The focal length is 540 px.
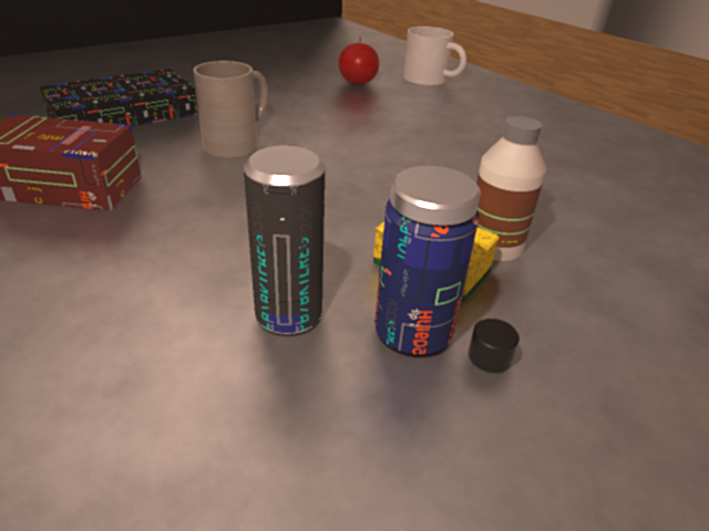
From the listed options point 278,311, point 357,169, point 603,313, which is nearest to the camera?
point 278,311

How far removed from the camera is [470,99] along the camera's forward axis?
0.864 metres

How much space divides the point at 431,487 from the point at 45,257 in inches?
14.93

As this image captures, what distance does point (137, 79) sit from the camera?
0.745m

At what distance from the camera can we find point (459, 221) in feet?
1.093

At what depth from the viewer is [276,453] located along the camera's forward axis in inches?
12.96

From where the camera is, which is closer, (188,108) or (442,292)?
(442,292)

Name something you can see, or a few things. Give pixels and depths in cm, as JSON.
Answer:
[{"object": "can", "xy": [286, 236], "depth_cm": 35.5}, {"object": "jar", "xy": [425, 257], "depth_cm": 34.3}, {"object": "mug", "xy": [228, 106], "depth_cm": 61.5}, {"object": "bottle", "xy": [511, 185], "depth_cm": 45.9}]

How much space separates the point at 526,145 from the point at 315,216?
0.677 ft

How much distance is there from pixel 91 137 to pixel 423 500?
45.6 cm

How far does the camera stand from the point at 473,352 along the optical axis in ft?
1.287

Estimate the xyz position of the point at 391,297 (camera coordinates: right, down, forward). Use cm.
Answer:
(2.6, 2.2, 37.5)

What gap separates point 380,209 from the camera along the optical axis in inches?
22.45

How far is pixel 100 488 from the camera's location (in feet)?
1.002

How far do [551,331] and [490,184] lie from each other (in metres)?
0.135

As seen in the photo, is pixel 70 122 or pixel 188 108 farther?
pixel 188 108

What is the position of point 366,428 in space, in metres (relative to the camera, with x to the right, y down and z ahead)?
(0.007, 0.105, 0.347)

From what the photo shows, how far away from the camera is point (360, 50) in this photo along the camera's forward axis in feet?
2.793
